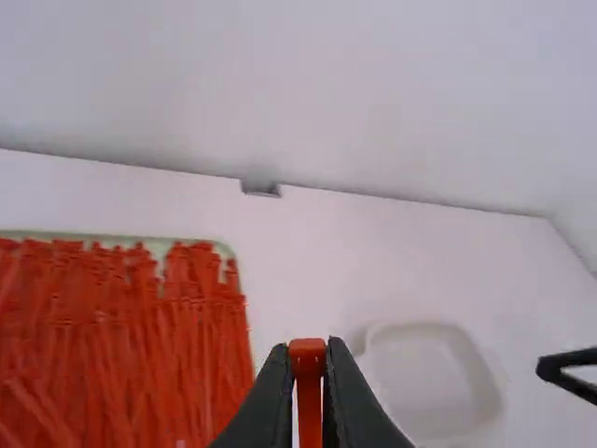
[request] The point at (549, 287) — depth? [centimeters] Just the number.
[reply] 74.2
[request] Estimate how far from the lens the point at (71, 243) is. [centimeters] Just the number.
[reply] 38.4
[request] What's the z-distance of the point at (582, 264) from the camera? [centimeters] Just the number.
[reply] 87.6
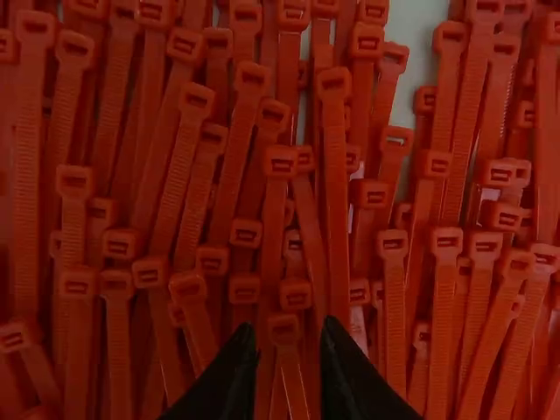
[request] The point at (206, 235) — depth? [centimeters] Just the number.
[reply] 10.1
[request] Estimate how far from the lens the point at (108, 234) is. [centimeters] Just the number.
[reply] 9.4
[request] What's the z-distance of the point at (130, 110) from the camera? [centimeters] Just the number.
[reply] 9.7
